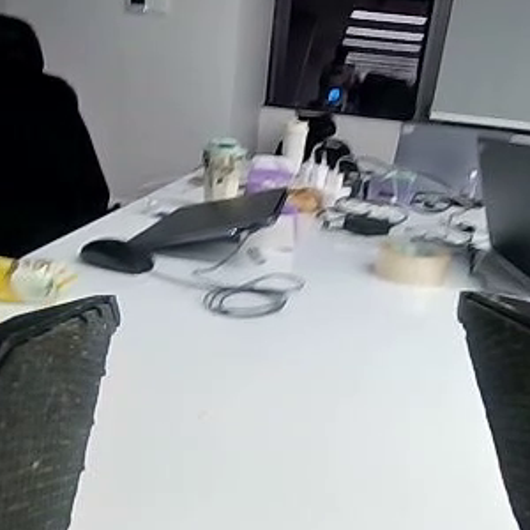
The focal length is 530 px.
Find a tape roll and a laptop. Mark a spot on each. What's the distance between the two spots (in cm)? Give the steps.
Tape roll: pixel (414, 260), depth ≈ 79.0 cm
Laptop: pixel (527, 264), depth ≈ 89.0 cm
Offset across the image ≈ 21.2 cm
Depth offset = 89.0 − 79.0 = 10.0 cm
Total distance = √(offset across the image² + depth offset²) = √(21.2² + 10.0²) = 23.4 cm
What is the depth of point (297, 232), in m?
1.044
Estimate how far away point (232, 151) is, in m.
1.058
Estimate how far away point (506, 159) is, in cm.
89.6
